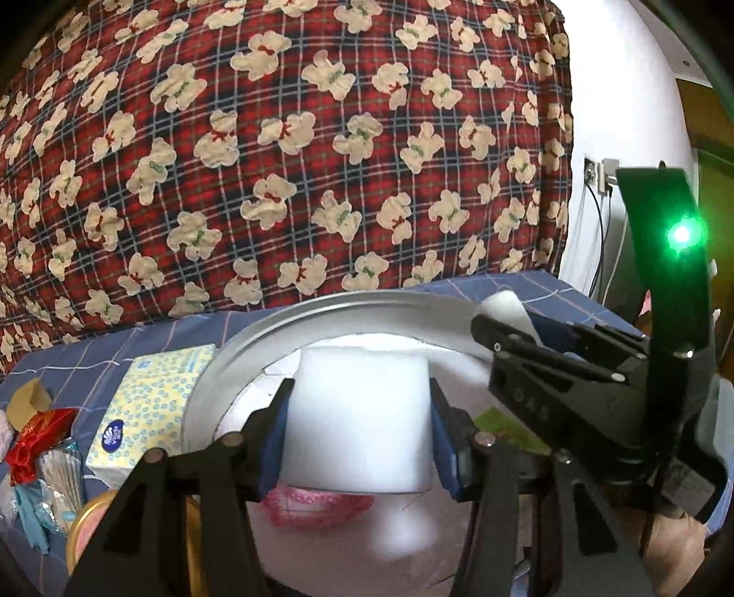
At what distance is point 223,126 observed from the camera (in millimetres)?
257

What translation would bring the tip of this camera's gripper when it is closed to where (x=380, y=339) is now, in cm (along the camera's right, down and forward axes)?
(2.3, -0.8, 16.6)

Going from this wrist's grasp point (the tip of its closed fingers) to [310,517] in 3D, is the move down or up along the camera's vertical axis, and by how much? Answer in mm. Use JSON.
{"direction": "down", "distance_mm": 81}

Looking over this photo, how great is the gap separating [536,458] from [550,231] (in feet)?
1.93

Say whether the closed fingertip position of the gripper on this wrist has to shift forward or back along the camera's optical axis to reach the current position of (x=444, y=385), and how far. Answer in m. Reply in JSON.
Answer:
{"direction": "forward", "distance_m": 0.110}

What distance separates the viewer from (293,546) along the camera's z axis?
118 millimetres

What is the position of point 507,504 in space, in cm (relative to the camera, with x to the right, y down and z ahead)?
(3.5, 4.5, 4.9)

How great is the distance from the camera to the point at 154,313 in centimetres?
34.4

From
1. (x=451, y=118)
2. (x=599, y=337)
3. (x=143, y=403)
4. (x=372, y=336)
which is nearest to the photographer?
(x=599, y=337)

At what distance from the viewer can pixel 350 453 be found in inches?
3.53

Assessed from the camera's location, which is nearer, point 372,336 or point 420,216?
point 372,336

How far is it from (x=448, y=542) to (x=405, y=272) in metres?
0.40

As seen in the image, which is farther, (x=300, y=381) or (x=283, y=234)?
(x=283, y=234)

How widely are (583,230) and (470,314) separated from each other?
61.2cm

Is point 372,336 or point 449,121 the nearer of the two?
point 372,336

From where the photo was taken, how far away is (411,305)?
286 millimetres

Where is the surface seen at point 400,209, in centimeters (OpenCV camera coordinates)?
(6.3, -16.0, 40.4)

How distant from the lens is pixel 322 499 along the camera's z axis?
0.13m

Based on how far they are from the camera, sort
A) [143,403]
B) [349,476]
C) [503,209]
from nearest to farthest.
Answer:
[349,476], [143,403], [503,209]

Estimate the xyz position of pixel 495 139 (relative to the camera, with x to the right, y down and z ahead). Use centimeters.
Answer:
(23.0, -29.4, 36.6)

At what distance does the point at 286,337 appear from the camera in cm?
26.2

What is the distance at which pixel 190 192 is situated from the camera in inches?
11.17

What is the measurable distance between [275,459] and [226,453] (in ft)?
0.06

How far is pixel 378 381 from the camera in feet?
0.34

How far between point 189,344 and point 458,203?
0.46 metres

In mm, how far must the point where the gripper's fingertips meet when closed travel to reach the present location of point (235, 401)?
138

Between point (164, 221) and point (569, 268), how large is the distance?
2.865 ft
